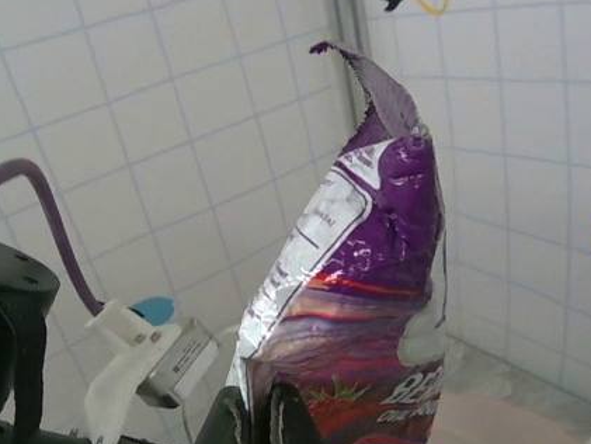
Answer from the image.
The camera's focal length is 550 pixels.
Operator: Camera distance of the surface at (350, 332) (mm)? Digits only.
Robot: 93
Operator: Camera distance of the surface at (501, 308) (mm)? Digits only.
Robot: 734
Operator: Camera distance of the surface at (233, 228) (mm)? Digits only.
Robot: 691
